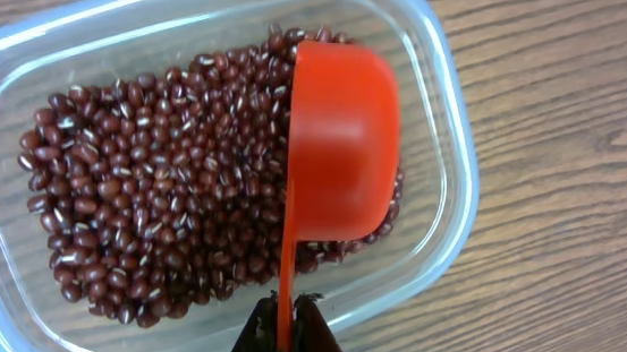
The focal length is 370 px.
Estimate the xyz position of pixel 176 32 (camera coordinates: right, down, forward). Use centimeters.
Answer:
(-6.5, -6.8, 17.3)

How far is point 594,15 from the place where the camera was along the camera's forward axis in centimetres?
22.1

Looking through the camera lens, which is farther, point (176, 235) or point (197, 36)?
point (197, 36)

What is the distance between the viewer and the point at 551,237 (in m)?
0.222

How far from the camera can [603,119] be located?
22.6 cm

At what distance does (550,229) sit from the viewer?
0.222m

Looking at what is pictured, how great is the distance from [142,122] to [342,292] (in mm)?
130

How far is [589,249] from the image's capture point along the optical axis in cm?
22.8

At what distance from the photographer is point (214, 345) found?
7.18 inches

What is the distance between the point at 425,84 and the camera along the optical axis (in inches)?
7.88

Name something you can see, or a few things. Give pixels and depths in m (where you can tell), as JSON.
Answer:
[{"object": "tub", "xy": [448, 208], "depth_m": 0.205}, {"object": "scoop", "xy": [340, 140]}, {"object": "beans", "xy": [152, 186], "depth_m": 0.135}]

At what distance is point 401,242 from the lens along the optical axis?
0.663 feet

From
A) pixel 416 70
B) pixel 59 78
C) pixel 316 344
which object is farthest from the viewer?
pixel 416 70

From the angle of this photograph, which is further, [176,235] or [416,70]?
[416,70]

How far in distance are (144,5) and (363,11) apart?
0.350 feet

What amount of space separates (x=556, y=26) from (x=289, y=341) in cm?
23.5

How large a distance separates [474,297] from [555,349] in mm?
67

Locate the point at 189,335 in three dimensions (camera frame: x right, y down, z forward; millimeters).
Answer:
(-62, 80, 180)
